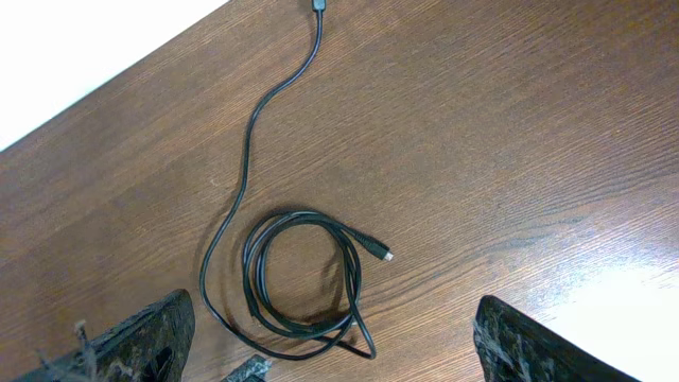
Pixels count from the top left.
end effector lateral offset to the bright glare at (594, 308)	right by 25cm
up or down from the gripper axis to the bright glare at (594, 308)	down
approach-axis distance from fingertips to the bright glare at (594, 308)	18cm
